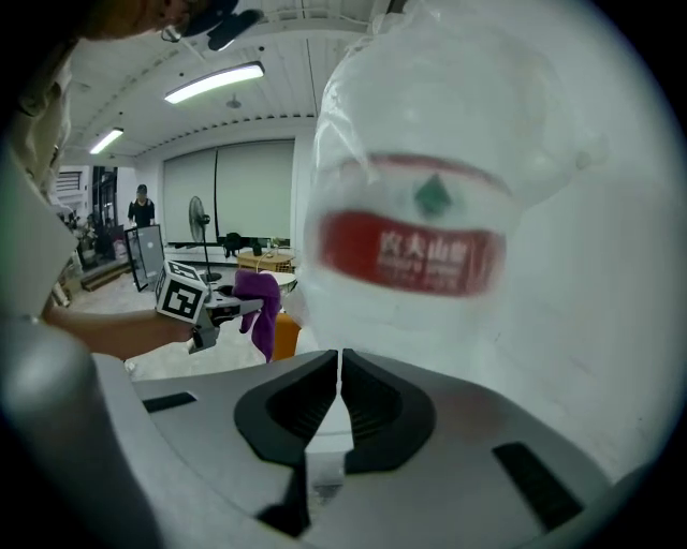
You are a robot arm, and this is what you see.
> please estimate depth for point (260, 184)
Roughly 2.57 m
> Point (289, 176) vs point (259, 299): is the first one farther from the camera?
Yes
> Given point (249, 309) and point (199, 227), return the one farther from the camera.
Point (199, 227)
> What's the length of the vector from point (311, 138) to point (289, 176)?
Roughly 0.75 m
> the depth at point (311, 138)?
Roughly 2.19 m
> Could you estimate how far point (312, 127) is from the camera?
Roughly 2.11 m
